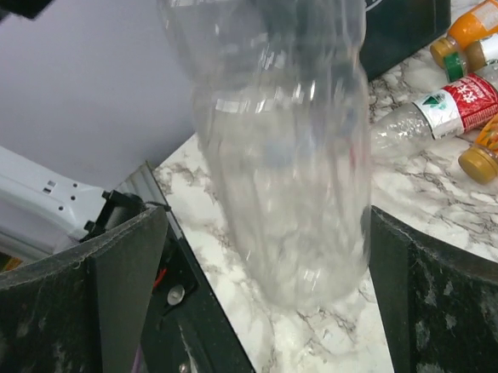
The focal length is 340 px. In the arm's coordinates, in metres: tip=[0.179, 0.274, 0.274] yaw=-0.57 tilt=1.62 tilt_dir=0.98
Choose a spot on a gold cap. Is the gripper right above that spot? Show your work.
Gold cap: pixel (475, 162)
Spot straight below the gripper: (393, 358)
Error right in the picture ≈ 0.137 m
Error up in the picture ≈ 0.160 m
Picture right, in the arm's axes = (cos(yaw), sin(yaw)) = (cos(-0.57), sin(-0.57)) = (0.842, -0.540)
Picture up, in the arm's axes = (-sin(yaw), cos(yaw)) = (0.540, 0.842)
Move = error right * picture right + error up * picture up = 0.137 * (0.842, -0.540) + 0.160 * (0.540, 0.842) = (0.202, 0.061) m
Target = tip + move = (0.179, 0.274) + (0.202, 0.061) = (0.381, 0.335) m
Distance to move = sqrt(0.202^2 + 0.061^2) = 0.211 m
Lined up (within 0.02 m)? 0.211 >= 0.02, so no
